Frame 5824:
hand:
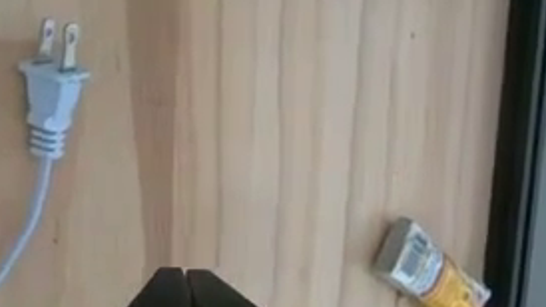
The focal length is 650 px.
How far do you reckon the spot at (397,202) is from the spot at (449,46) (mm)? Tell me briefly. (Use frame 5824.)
Roughly 99 mm in a straight line.

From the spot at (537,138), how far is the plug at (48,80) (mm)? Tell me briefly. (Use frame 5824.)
336 mm or so.

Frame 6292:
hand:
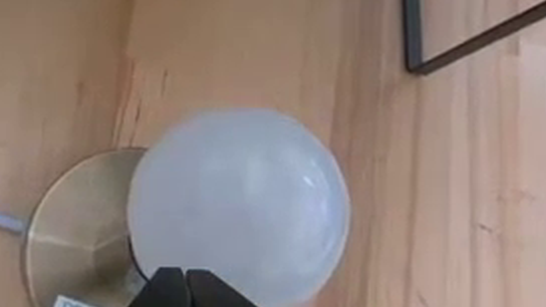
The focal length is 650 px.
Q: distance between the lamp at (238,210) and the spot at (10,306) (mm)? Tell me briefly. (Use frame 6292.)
~149 mm

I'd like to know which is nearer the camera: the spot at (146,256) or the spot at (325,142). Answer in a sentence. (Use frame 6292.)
The spot at (146,256) is closer to the camera.

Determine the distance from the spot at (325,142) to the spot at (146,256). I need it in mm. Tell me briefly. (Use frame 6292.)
Close to 191 mm.

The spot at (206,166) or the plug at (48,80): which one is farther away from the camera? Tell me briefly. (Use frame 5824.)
the spot at (206,166)

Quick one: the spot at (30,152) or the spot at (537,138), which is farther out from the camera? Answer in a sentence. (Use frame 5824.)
The spot at (537,138) is deeper.

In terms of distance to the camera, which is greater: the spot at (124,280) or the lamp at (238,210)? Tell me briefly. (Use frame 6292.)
Looks like the spot at (124,280).

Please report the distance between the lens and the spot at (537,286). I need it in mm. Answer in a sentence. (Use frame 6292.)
The spot at (537,286) sits about 382 mm away.

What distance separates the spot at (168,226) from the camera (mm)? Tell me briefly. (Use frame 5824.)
Maybe 297 mm.

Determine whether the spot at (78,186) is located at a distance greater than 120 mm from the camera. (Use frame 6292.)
yes

